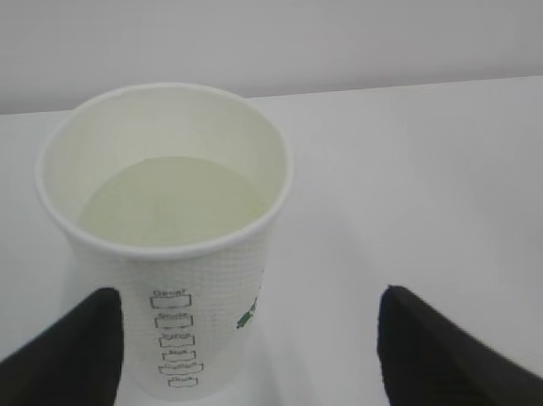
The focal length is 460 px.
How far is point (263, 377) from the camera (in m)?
0.208
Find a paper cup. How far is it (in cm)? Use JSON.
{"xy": [188, 295], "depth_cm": 13.5}
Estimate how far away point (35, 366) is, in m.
0.077
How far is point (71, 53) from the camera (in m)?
0.366
